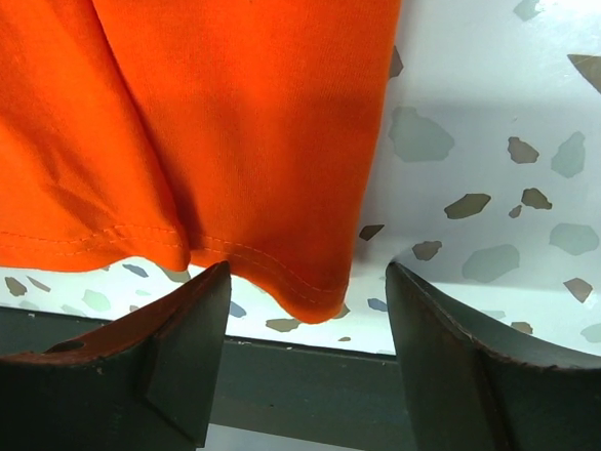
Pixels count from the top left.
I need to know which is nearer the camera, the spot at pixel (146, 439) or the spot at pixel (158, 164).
the spot at pixel (146, 439)

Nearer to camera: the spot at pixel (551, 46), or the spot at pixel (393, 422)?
the spot at pixel (551, 46)

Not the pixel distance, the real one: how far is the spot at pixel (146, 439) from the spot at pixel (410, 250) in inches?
about 3.9in

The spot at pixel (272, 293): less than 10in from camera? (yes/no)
yes

